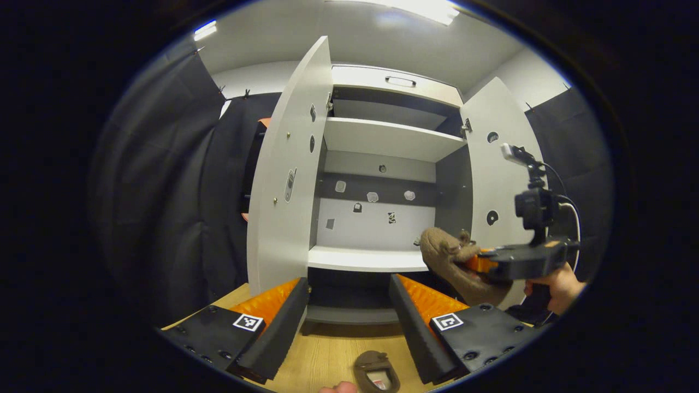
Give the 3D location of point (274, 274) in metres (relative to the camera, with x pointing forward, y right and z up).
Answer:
(0.183, -0.091, -0.105)

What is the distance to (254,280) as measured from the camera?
143 millimetres

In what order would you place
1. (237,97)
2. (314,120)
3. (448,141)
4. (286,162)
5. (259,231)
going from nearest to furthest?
(259,231), (286,162), (314,120), (448,141), (237,97)

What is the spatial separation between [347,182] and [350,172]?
48 millimetres

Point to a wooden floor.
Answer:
[322, 355]

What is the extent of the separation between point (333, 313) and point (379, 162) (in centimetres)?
65.2

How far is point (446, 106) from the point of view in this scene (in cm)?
47.4

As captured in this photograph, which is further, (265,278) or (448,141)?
(448,141)

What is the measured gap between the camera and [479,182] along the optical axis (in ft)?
1.288

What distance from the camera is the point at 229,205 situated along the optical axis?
2.896 feet

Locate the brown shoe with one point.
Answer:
(450, 259)

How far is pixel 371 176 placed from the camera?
68.7 centimetres

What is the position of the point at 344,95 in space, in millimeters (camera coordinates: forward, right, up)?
(515, -11, 417)

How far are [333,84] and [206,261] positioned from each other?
1185 millimetres

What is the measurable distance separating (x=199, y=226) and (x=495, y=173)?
4.227 feet

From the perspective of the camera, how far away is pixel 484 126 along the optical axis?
0.340m

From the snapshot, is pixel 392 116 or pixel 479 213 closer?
pixel 479 213

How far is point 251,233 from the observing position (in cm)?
14.8

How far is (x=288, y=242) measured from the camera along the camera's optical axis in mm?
235

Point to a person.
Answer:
(338,387)
